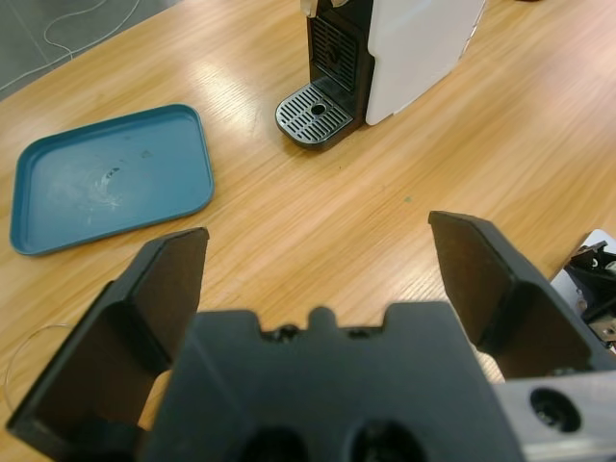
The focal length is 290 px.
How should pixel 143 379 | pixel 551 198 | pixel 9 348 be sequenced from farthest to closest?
pixel 551 198 → pixel 9 348 → pixel 143 379

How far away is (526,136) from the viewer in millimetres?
373

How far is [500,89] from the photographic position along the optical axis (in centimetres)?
40.2

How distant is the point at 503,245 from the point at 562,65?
0.542 metres

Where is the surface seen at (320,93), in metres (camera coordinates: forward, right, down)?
(0.367, 0.008, -0.200)

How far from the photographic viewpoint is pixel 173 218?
332 millimetres

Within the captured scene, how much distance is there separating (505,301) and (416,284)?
0.793 ft

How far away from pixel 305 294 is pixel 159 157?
261 millimetres

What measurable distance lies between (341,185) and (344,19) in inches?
6.34

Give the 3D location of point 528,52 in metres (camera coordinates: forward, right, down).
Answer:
(0.428, 0.329, -0.303)

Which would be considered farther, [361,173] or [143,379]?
[361,173]

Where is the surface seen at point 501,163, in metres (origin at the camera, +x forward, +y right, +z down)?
(0.358, 0.236, -0.109)

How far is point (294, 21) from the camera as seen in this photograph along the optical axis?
0.457 meters

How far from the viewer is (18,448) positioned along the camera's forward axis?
0.255m

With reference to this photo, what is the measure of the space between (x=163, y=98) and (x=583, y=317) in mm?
572

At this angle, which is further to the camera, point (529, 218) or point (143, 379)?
point (529, 218)

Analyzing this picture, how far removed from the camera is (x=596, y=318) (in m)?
0.271

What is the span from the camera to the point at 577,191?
343mm

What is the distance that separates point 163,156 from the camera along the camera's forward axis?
1.209 ft

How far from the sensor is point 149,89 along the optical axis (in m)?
0.411

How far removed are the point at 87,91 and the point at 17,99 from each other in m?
0.113

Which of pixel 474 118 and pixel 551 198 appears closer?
pixel 551 198

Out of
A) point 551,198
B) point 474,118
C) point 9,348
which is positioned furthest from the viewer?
point 474,118
